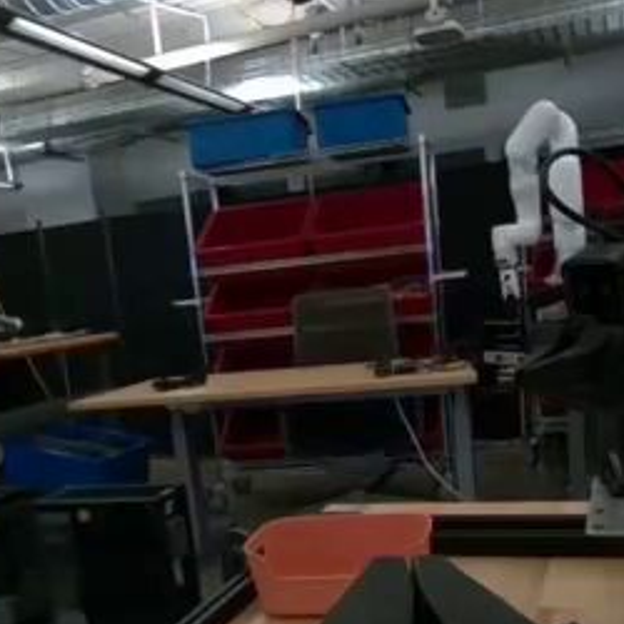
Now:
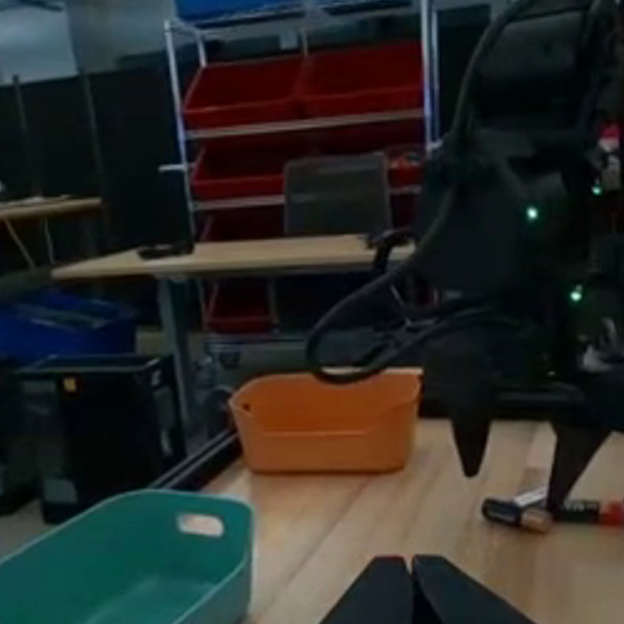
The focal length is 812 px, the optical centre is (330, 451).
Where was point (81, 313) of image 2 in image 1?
[96, 443]
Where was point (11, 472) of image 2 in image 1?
[23, 604]
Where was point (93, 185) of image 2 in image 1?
[110, 321]
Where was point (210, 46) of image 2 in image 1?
[222, 191]
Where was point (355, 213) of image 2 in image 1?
[362, 342]
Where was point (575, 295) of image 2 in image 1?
moved
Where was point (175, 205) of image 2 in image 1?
[189, 338]
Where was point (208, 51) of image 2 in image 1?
[220, 195]
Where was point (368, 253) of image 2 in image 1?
[377, 381]
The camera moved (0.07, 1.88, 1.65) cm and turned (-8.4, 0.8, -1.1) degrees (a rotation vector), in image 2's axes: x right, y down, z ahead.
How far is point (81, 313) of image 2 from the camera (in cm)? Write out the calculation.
Match in image 1: (96, 443)
Lens distortion: small
With the camera's turn undone = (96, 443) rotated by (8.4, -0.8, 1.1) degrees = (82, 318)
Disparity in y = 318 - 313 = 5 px, too small to triangulate
Estimated depth ~ 346.7 cm
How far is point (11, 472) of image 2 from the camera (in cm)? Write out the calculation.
Match in image 1: (23, 604)
Lens distortion: small
With the camera's turn undone = (23, 604) rotated by (8.4, -0.8, 1.1) degrees = (13, 478)
Disparity in y = 478 - 472 = 6 px, too small to triangulate
Estimated depth ~ 283.4 cm
